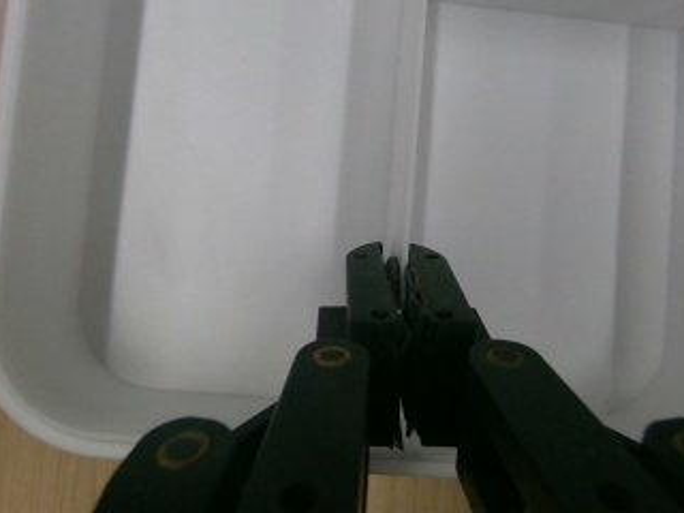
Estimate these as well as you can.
Would you say pixel x=432, y=105 lies more than 40cm from where the camera is? Yes or no?
No

Give the depth of pixel x=195, y=317 relative to the camera. Report lengths in centimetres. A rough figure will do.
18

Can you measure pixel x=432, y=105 to pixel x=591, y=95 in centimetres? A rough figure will do.
6

distance from camera to pixel x=473, y=28 in centimetres? A rough figure will do.
19

How far does pixel x=137, y=360 lie from the point of view of this shot in centimetres? A rough figure will do.
17

what depth is pixel x=591, y=95 at
Report lengths in centimetres. A rough figure will do.
18

